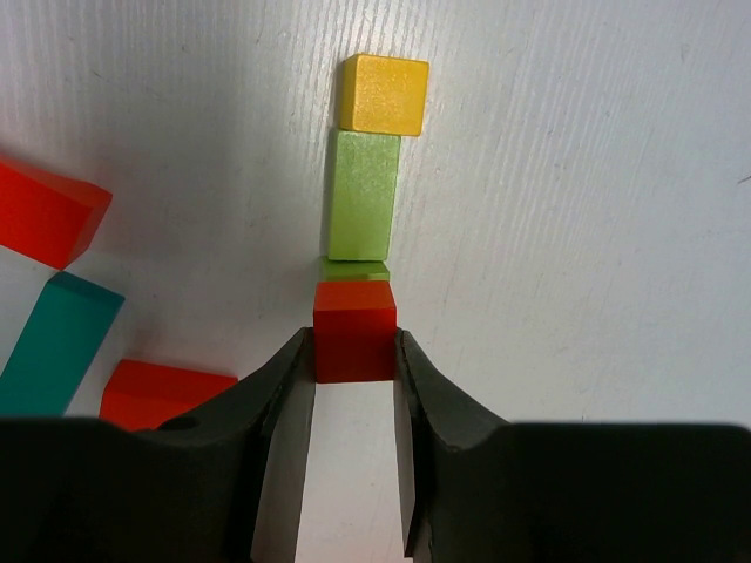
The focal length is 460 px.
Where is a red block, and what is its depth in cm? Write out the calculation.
Position in the image: (51, 211)
Opposite edges: (32, 257), (56, 175)
Size in pixels = √((56 - 32)² + (257 - 175)²) = 85 px
Actual size ≈ 2.8 cm
Distance = focal length · actual size / size in pixels = 460 · 2.8 / 85 = 15.2 cm
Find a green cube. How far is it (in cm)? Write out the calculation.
Position in the image: (366, 167)
Opposite edges: (332, 194), (394, 199)
Size in pixels = √((394 - 332)² + (199 - 194)²) = 62 px
Actual size ≈ 2.4 cm
Distance = focal length · actual size / size in pixels = 460 · 2.4 / 62 = 17.8 cm
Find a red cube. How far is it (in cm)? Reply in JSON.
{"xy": [144, 395], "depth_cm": 18.0}
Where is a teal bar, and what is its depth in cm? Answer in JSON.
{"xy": [74, 313], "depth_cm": 17.2}
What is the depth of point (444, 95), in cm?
18.0
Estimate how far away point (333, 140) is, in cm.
17.8
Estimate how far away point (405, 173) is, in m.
0.19
